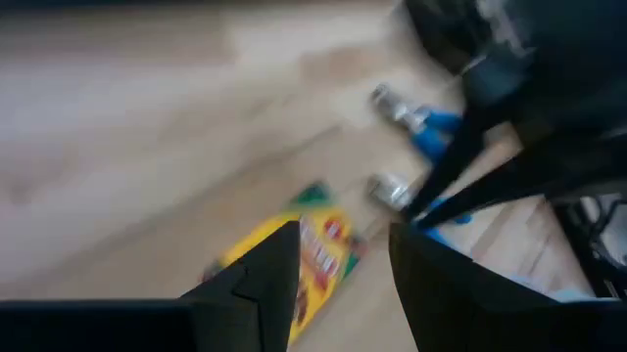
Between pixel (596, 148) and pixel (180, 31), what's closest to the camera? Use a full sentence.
From the camera's viewpoint, the closer of pixel (596, 148) and pixel (180, 31) is pixel (596, 148).
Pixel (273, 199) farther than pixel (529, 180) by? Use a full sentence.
Along the optical axis, pixel (273, 199) is offset behind pixel (529, 180) by 9.5 cm.
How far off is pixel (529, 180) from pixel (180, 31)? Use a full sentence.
The direct distance between pixel (180, 31) and pixel (529, 180) works out to 24.2 cm.
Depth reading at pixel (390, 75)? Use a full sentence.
The distance between the lens and pixel (390, 75) is 35.9 cm.
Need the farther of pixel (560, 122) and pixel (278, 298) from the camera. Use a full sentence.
Between pixel (560, 122) and pixel (278, 298), the one lying at greater depth is pixel (560, 122).
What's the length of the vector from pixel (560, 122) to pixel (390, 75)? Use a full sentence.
Measured in 3D, the distance from pixel (560, 122) to pixel (390, 75) is 24.0 cm.
